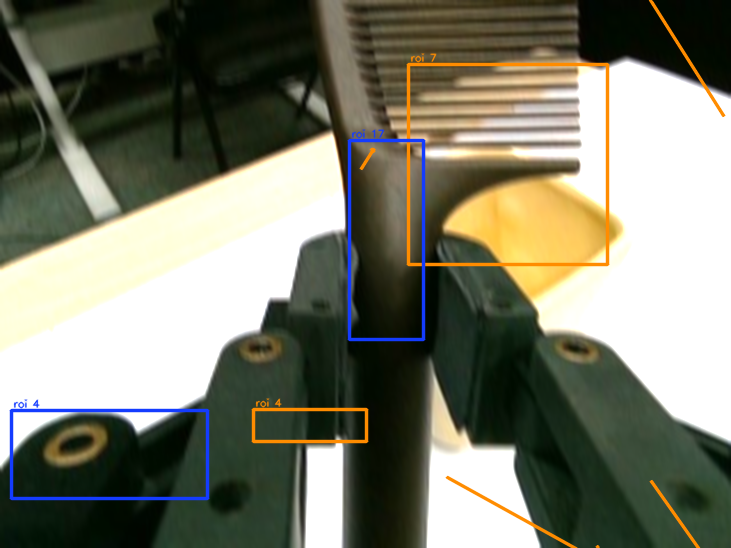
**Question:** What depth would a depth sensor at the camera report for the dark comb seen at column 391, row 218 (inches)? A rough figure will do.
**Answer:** 4

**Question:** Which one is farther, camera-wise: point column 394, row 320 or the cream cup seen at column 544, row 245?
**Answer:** cream cup seen at column 544, row 245

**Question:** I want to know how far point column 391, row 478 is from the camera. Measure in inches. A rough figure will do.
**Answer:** 4

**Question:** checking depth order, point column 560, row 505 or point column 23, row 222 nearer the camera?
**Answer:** point column 560, row 505

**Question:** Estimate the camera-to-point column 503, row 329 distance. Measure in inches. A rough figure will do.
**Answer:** 3

